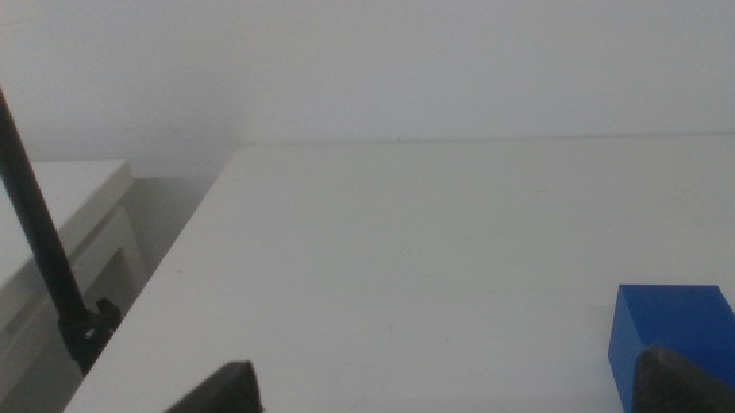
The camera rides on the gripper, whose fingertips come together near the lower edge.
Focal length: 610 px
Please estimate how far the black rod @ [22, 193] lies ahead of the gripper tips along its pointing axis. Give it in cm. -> 29.1 cm.
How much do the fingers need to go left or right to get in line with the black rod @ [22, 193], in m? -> Left 0.274 m.
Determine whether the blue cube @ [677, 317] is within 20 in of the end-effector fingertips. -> Yes.
